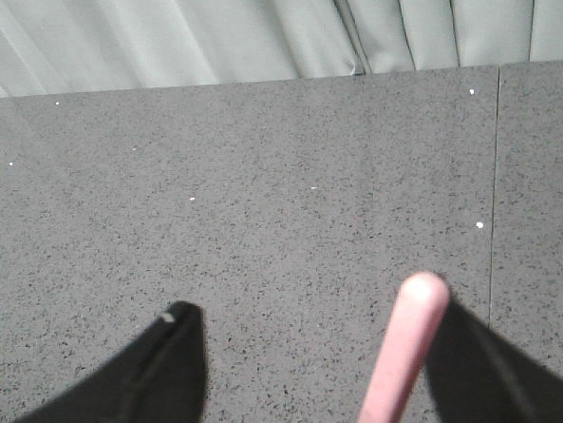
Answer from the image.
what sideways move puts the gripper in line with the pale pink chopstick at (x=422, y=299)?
I'd say 20 millimetres right.
